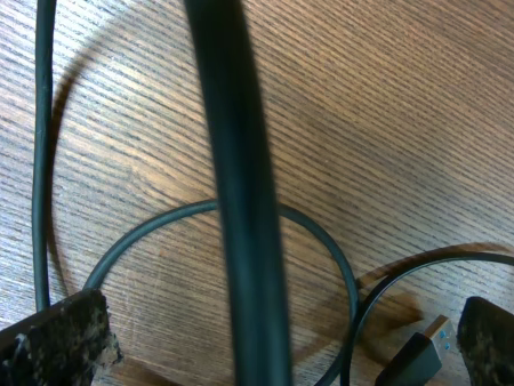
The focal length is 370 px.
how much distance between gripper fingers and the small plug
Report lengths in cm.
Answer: About 7.9 cm from the small plug.
